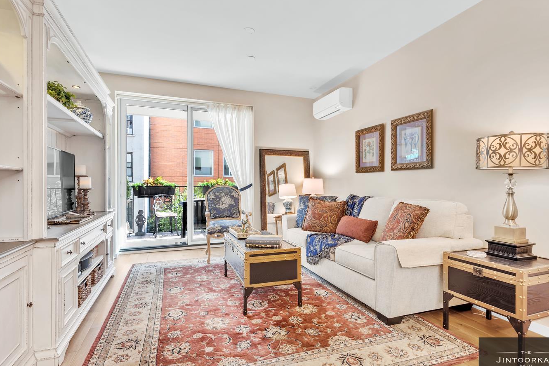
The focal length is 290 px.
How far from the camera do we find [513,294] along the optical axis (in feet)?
5.63

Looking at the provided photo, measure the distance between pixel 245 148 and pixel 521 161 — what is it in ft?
12.2

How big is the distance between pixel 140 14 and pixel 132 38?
1.72 feet

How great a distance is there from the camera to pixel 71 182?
2.76 meters

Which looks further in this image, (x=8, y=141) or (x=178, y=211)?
(x=178, y=211)

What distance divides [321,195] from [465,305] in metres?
2.75

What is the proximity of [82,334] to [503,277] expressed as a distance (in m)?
2.85

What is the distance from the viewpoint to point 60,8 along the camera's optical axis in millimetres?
2620

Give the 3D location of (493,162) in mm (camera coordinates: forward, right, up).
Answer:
(2004, 1516, 142)

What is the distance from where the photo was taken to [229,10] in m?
2.68

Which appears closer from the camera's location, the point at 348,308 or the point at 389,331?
the point at 389,331

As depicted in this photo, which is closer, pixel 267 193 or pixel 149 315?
pixel 149 315

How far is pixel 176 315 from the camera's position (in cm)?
232

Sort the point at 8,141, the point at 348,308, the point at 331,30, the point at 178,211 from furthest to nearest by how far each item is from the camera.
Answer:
1. the point at 178,211
2. the point at 331,30
3. the point at 348,308
4. the point at 8,141

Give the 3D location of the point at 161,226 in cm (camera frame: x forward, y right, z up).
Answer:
(478, -191, -74)

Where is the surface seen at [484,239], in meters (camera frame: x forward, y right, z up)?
(2.51, 1.82, -0.49)

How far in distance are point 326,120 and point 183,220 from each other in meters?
3.01

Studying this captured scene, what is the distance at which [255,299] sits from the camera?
2.63 meters

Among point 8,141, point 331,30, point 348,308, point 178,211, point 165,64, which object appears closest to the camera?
point 8,141

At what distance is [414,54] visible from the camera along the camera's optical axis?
325 centimetres

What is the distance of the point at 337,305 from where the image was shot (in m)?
2.50

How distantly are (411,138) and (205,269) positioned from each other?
2.92 metres

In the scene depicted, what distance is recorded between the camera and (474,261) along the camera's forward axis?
195 cm
